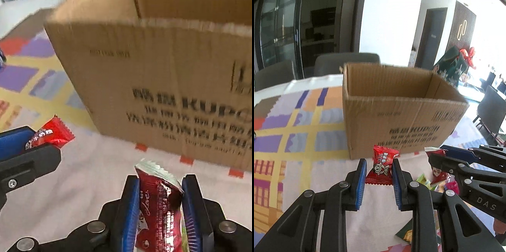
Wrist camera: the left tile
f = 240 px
How far away from the viewer does the crinkled dark-red snack wrapper seen at (159, 218) sit? [cm]

10

The crinkled dark-red snack wrapper seen at (159, 218) from point (100, 143), distance? [cm]

17

Could you estimate how far point (172, 51) is from the camera? [cm]

12

Could you estimate how far point (222, 137) is from the camera? [cm]

17

I need to know which is nearer the camera, point (131, 208) or point (9, 62).

point (131, 208)

